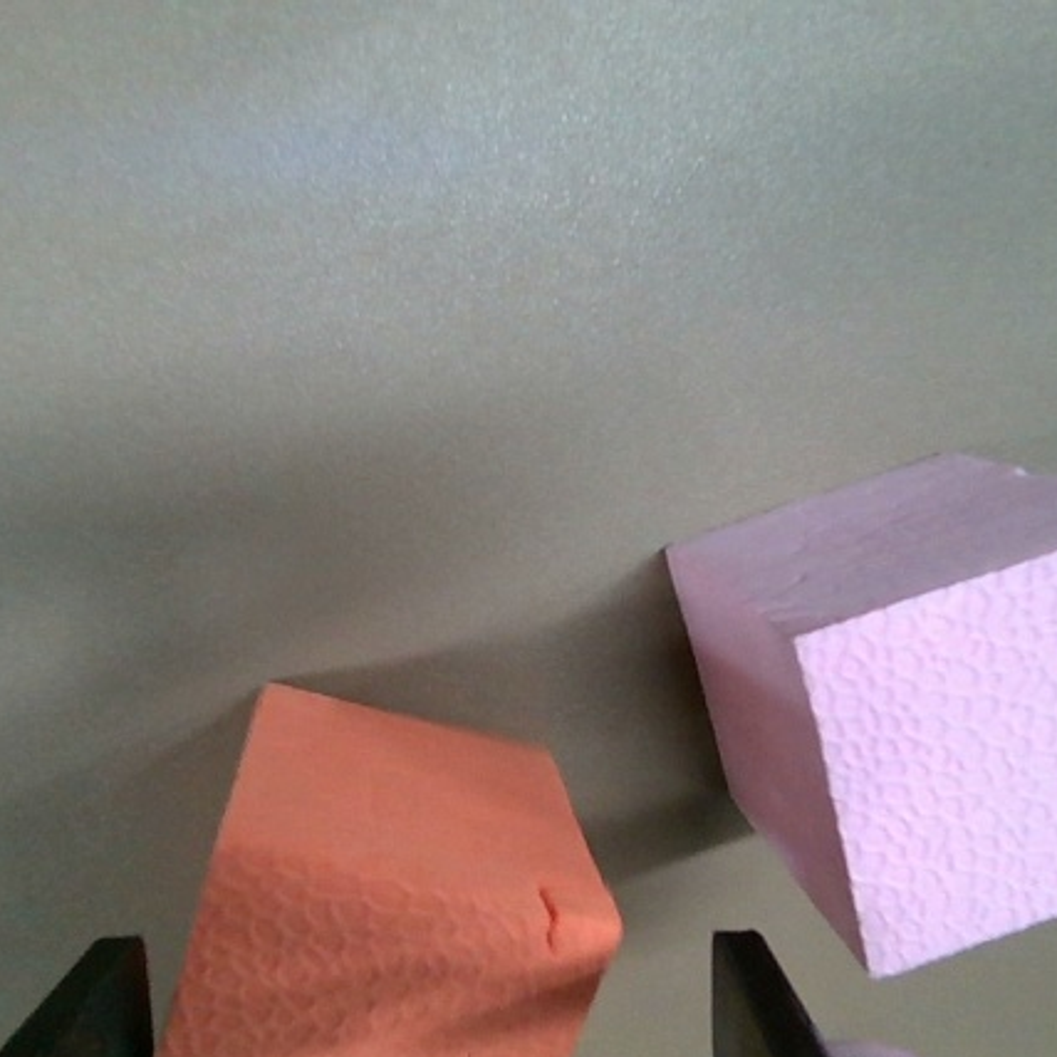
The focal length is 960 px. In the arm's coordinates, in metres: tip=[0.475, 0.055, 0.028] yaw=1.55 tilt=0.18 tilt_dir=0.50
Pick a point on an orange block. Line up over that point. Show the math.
Orange block: at (409, 927)
Going straight down, the gripper lands at: (431, 946)
Offset right in the image ≈ -0.003 m
Offset up in the image ≈ 0.024 m
Image right, in the arm's axes = (cos(yaw), sin(yaw)) = (cos(1.55), sin(1.55)) = (0.021, 1.000)
Image up, in the arm's axes = (-sin(yaw), cos(yaw)) = (-1.000, 0.021)
Move = offset right × image right + offset up × image up = -0.003 × (0.021, 1.000) + 0.024 × (-1.000, 0.021) = (-0.024, -0.002) m
Goal = tip + move = (0.475, 0.055) + (-0.024, -0.002) = (0.451, 0.053) m
Distance to move = √((-0.024)² + (-0.002)²) = 0.024 m
Lined up to begin with (within 0.02 m)? 0.024 ≥ 0.02, so no
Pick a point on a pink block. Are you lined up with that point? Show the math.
Pink block: at (954, 649)
Going straight down, the gripper lands at: (431, 946)
Offset right in the image ≈ 0.072 m
Offset up in the image ≈ 0.059 m
Image right, in the arm's axes = (cos(yaw), sin(yaw)) = (cos(1.55), sin(1.55)) = (0.021, 1.000)
Image up, in the arm's axes = (-sin(yaw), cos(yaw)) = (-1.000, 0.021)
Move = offset right × image right + offset up × image up = 0.072 × (0.021, 1.000) + 0.059 × (-1.000, 0.021) = (-0.057, 0.073) m
Goal = tip + move = (0.475, 0.055) + (-0.057, 0.073) = (0.418, 0.128) m
Distance to move = √((-0.057)² + 0.073²) = 0.093 m
Lined up (within 0.02 m)? 0.093 ≥ 0.02, so no
